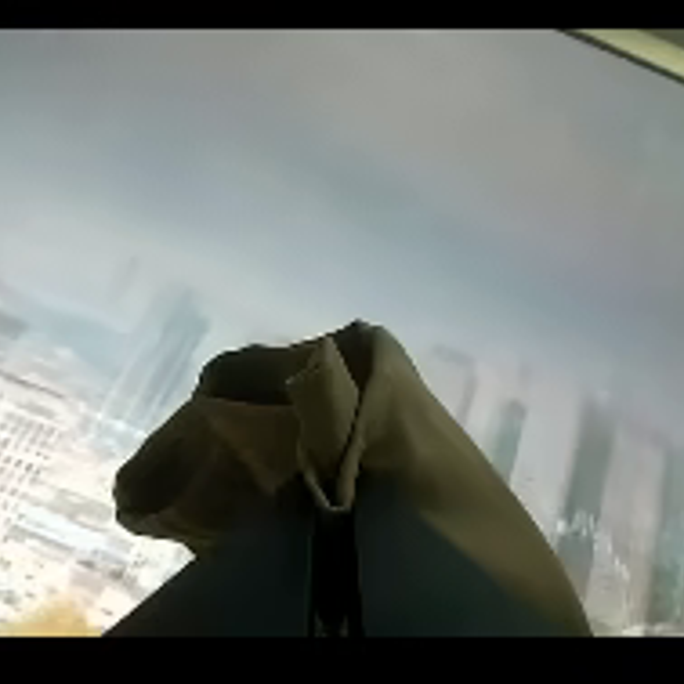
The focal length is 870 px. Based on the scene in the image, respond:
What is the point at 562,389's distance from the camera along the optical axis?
1.720ft

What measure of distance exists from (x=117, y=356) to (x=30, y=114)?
19.4 centimetres

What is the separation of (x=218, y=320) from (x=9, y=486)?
5.84 inches

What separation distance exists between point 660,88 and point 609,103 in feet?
0.172

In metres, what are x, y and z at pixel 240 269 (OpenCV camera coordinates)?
(-0.061, -0.044, 0.524)

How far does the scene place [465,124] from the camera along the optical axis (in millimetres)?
635

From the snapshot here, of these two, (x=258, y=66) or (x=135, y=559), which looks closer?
(x=135, y=559)

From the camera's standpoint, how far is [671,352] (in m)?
0.558

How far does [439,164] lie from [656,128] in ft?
0.620

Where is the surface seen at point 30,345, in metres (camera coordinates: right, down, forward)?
(-0.169, 0.002, 0.467)

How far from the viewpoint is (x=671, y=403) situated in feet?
1.756

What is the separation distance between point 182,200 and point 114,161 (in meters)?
0.053

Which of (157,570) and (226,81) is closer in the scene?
(157,570)

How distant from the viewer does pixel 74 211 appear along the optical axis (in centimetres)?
52.1

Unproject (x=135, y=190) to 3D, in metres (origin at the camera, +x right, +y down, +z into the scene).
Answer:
(-0.129, -0.095, 0.540)

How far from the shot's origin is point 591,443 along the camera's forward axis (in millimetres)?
507

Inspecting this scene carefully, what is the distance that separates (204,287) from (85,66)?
200 millimetres

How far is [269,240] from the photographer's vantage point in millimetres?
541

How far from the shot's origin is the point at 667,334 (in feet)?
1.856

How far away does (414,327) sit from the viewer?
20.74 inches
